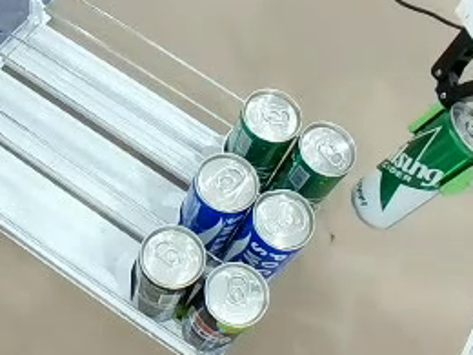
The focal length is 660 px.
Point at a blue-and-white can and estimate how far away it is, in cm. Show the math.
Position in the image: (222, 192)
Edges: (192, 185), (245, 216)
Span in the image = sqrt((245 - 192)^2 + (216 - 185)^2) = 61 px
Actual span: about 4.8 cm
Depth = focal length * actual span / span in the image = 660 * 4.8 / 61 = 51.9 cm
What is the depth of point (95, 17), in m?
0.721
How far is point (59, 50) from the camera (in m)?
0.689
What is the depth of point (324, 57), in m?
0.749
